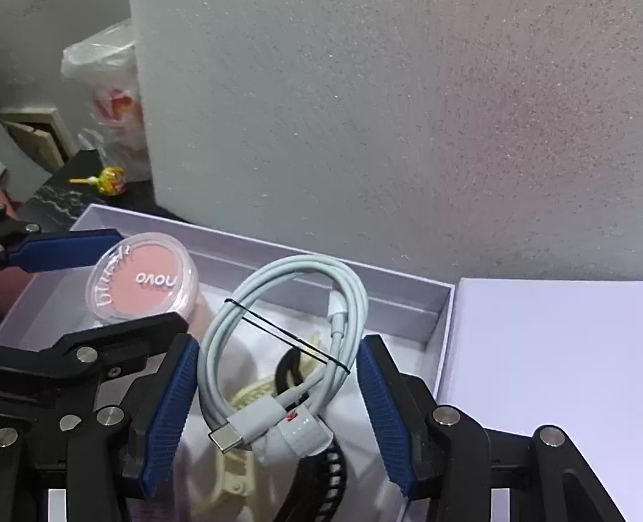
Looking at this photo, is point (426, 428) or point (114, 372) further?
point (114, 372)

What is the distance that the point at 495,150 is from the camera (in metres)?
0.13

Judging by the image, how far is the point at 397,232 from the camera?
0.18 meters

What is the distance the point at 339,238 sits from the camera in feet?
0.67

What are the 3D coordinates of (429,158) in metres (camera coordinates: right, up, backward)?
(0.045, 0.042, -0.147)

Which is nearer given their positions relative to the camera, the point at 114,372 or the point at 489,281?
the point at 114,372

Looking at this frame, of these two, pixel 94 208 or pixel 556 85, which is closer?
pixel 556 85

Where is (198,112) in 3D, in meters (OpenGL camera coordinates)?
(-0.071, 0.088, -0.201)

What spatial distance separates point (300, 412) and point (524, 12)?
14.4cm

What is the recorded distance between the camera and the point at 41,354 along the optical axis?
9.0cm

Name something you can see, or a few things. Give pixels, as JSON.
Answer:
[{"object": "coiled white cable", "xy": [286, 344]}]

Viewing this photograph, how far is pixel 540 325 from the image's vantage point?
0.13 meters

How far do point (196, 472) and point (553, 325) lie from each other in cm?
17.6

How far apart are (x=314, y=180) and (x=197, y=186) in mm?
98

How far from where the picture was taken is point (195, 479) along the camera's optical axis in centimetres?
15.8

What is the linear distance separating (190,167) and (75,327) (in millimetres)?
136

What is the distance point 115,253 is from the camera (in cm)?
16.0

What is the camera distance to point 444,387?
0.13 m
